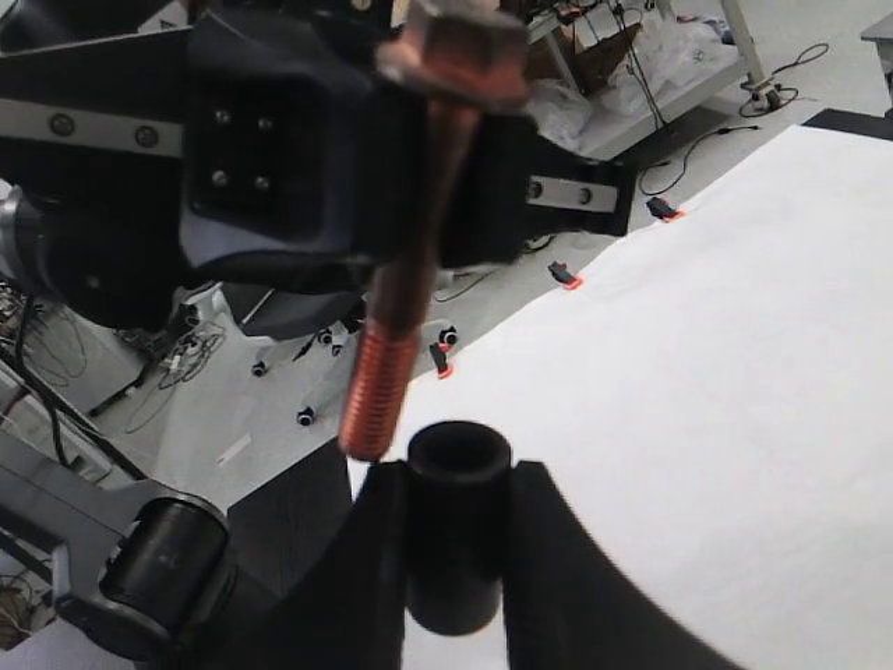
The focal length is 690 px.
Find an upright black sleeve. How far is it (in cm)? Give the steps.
Position in the image: (459, 538)
Edge pixels: (459, 420), (459, 635)
Apparent size = 635 - 420 = 215 px
Actual size ≈ 3.3 cm
Distance = focal length × actual size / apparent size = 690 × 3.3 / 215 = 10.6 cm
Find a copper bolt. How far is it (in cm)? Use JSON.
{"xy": [413, 239], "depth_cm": 10.2}
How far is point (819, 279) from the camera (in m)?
0.554
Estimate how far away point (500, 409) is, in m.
0.650
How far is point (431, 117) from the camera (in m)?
0.099
